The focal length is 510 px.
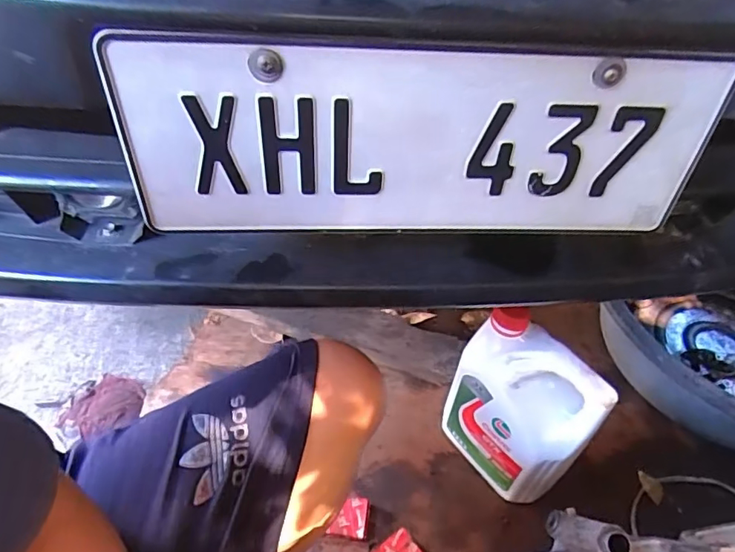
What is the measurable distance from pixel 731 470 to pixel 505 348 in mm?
439

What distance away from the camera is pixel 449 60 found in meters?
0.300

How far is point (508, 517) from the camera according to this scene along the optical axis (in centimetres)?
73.0

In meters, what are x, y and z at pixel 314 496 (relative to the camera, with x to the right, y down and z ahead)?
(-0.042, 0.178, 0.415)

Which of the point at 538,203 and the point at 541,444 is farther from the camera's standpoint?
the point at 541,444

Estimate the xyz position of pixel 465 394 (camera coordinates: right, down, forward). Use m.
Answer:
(0.136, 0.162, 0.701)

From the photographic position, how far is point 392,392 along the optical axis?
0.861 metres

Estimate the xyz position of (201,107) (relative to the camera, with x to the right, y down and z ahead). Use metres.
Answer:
(-0.100, -0.102, 0.309)

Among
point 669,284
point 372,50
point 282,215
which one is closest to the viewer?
point 372,50

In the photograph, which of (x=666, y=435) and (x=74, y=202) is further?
(x=666, y=435)

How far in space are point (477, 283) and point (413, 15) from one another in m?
0.244

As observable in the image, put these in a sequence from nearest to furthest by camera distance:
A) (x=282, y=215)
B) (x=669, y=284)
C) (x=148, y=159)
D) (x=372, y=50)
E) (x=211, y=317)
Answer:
(x=372, y=50) < (x=148, y=159) < (x=282, y=215) < (x=669, y=284) < (x=211, y=317)

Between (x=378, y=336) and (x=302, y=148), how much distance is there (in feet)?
1.916

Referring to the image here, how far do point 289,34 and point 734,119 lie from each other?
0.296m

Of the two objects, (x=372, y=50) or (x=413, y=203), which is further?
(x=413, y=203)

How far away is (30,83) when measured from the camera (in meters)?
0.292

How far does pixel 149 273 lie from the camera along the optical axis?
0.443m

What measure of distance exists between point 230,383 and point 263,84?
262mm

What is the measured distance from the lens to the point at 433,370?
0.846 meters

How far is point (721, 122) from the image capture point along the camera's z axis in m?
0.338

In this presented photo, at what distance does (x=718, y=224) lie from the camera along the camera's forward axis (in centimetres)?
51.0

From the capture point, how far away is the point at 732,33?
0.958ft

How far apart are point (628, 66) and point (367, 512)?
635 mm
